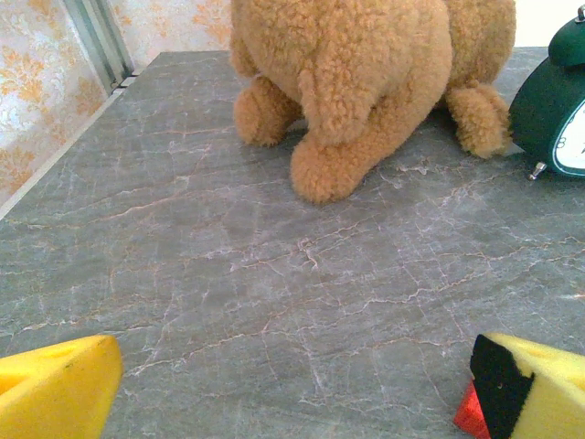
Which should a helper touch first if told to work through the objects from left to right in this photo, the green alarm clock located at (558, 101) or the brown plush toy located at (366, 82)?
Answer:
the brown plush toy
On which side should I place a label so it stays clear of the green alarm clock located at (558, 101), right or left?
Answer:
left
